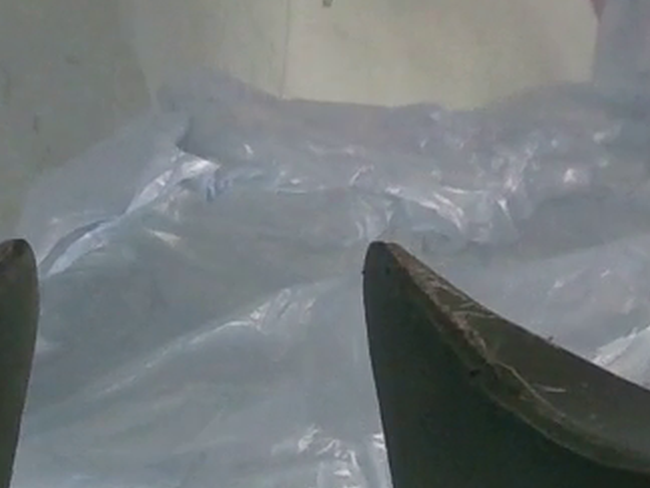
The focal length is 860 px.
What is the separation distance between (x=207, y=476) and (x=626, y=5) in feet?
0.761

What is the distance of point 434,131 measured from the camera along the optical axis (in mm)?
291

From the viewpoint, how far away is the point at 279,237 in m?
0.267

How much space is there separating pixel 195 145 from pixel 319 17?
0.251 m

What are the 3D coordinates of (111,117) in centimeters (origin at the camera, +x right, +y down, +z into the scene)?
(-9.3, -5.5, 36.2)

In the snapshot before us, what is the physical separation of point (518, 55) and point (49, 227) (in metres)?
0.478

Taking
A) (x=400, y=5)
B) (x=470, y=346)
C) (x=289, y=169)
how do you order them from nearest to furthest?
1. (x=470, y=346)
2. (x=289, y=169)
3. (x=400, y=5)

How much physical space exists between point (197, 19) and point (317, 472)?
0.244m

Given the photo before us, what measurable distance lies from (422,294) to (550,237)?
18.4cm

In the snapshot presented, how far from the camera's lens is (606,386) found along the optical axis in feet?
0.302

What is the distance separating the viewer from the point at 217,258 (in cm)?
26.0

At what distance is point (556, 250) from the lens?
0.289 meters

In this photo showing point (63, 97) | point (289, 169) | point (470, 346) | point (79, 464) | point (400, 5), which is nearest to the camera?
point (470, 346)

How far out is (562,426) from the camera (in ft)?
0.252

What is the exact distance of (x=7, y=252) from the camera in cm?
13.1

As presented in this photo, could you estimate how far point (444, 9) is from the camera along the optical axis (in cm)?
58.7

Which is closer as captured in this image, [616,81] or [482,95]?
[616,81]

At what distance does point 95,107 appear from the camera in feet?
1.169

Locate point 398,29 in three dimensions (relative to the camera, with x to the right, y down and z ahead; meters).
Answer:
(0.045, -0.134, 0.539)

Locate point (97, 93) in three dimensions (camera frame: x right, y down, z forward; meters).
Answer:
(-0.098, -0.065, 0.359)

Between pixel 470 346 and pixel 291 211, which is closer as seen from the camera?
pixel 470 346

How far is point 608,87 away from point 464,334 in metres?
0.250

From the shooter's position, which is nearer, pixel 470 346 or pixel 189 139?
pixel 470 346
